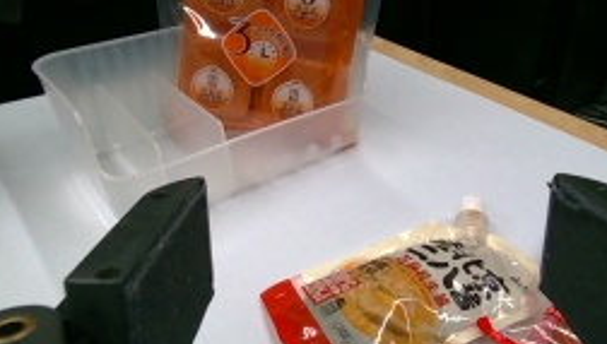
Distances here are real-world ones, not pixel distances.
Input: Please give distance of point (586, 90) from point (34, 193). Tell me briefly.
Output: I get 188.8cm.
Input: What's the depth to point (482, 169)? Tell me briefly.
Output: Maybe 42.5cm.
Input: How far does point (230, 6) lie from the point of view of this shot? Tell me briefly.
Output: Maybe 42.3cm.
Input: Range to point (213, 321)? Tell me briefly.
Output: The depth is 30.5cm.
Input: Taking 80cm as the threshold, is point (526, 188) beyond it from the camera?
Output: no
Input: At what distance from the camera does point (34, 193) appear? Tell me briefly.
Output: Its depth is about 41.6cm.
